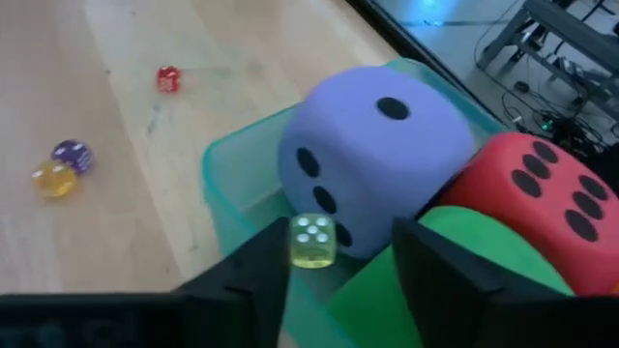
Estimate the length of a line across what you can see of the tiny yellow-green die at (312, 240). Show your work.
Physical span: about 1.8 cm
Endpoints: (312, 213), (312, 268)
Span in pixels = 268 - 213 = 55 px
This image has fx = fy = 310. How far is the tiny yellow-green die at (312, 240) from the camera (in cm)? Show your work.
Depth = focal length * physical span / span in pixels = 310 * 1.8 / 55 = 10.1 cm
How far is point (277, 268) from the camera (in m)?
0.080
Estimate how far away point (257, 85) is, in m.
0.271
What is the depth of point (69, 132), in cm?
19.5
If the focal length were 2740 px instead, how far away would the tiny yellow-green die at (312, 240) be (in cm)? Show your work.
Depth = focal length * physical span / span in pixels = 2740 * 1.8 / 55 = 89.7 cm
